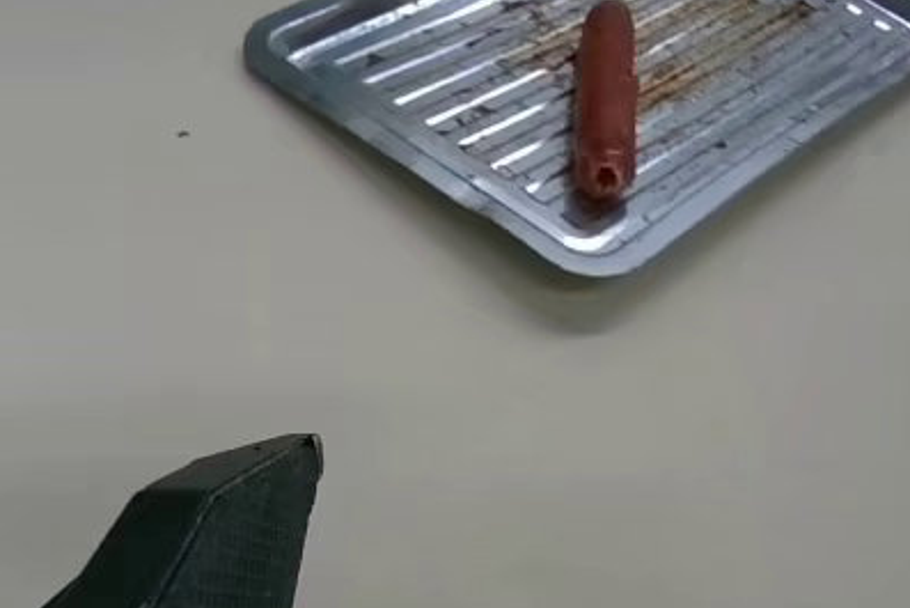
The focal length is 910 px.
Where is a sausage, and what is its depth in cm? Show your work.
Position in the image: (606, 90)
Endpoints: (576, 102), (636, 102)
Size in the image = 636 - 576 = 60 px
True size ~ 1.7 cm
Depth = focal length * true size / size in the image = 910 * 1.7 / 60 = 25.8 cm
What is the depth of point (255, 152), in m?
0.233
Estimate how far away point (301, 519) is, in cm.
9.7
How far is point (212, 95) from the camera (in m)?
0.243
